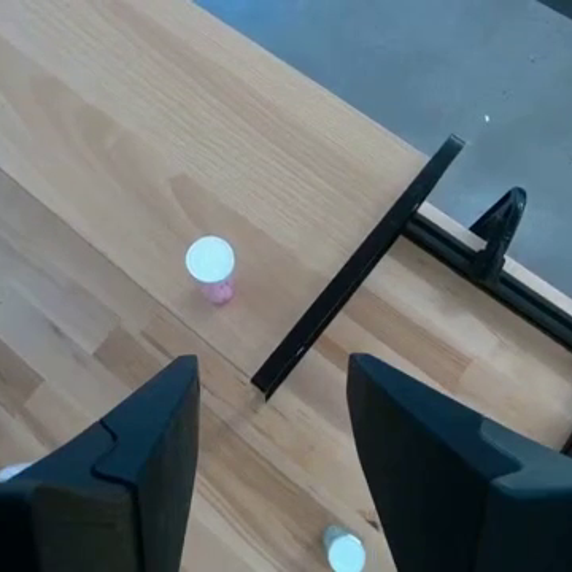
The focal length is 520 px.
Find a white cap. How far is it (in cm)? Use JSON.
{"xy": [210, 253], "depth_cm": 28.3}
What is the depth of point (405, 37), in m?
1.570
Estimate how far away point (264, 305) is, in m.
0.336
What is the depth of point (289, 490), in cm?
45.2
